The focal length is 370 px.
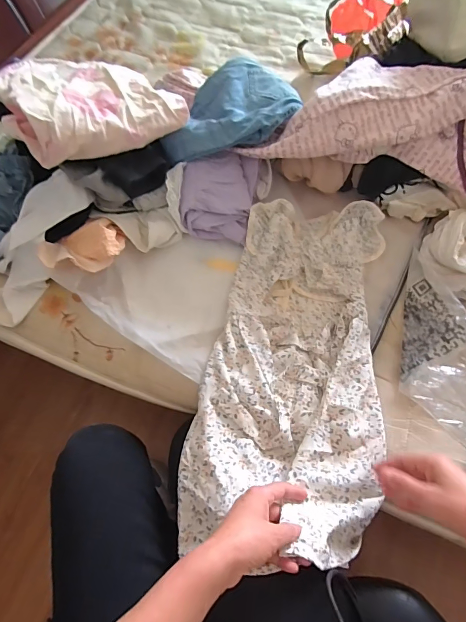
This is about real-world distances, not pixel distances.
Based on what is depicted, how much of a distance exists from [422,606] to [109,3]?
1.575 m

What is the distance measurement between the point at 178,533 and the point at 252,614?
0.121 metres

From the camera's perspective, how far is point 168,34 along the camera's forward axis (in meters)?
1.027

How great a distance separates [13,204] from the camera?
68.2 cm

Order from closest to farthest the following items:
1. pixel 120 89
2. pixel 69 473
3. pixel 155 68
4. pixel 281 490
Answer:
1. pixel 281 490
2. pixel 69 473
3. pixel 120 89
4. pixel 155 68

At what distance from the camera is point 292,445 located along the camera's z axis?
52.0 centimetres

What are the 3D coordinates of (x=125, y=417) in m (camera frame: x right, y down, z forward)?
(-0.296, 0.293, 1.021)

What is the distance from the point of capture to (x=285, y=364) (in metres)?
0.566

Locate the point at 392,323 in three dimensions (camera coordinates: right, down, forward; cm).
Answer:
(26.4, 2.1, 61.4)

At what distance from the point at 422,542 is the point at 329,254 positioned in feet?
2.282

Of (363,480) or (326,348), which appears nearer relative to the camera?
(363,480)

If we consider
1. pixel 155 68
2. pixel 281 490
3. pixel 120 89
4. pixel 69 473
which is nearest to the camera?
pixel 281 490

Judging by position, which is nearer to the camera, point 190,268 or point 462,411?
point 462,411

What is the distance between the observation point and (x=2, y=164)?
0.682 m

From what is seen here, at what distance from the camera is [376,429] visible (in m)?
0.514

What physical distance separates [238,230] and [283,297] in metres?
0.148

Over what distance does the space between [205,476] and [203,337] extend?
214 mm

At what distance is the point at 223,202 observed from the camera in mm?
656

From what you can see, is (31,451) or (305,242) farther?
(31,451)

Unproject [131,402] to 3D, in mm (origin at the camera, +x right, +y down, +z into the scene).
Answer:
(-281, 253, 1027)

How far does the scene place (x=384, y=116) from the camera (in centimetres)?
60.3

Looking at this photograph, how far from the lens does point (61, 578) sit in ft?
1.486

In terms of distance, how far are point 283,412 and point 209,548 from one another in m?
0.213
